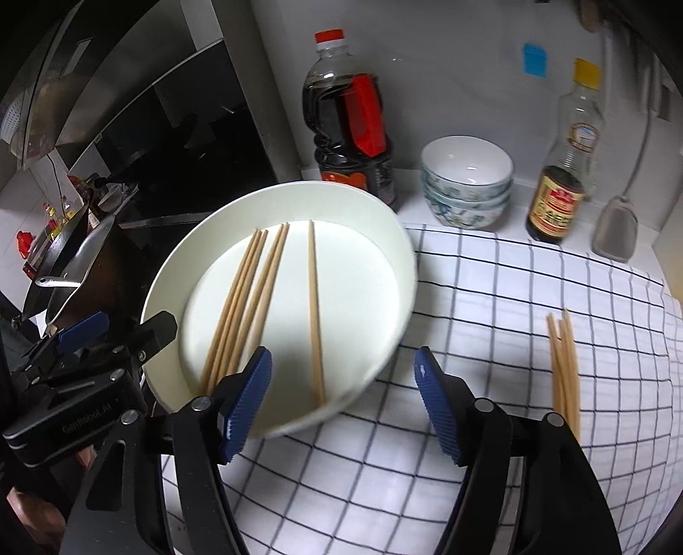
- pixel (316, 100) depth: 23 cm
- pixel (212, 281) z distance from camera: 31 cm
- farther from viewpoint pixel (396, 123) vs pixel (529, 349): Pixel (396, 123)
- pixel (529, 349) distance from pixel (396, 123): 33 cm
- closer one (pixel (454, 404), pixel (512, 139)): Pixel (454, 404)
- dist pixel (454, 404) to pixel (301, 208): 30 cm
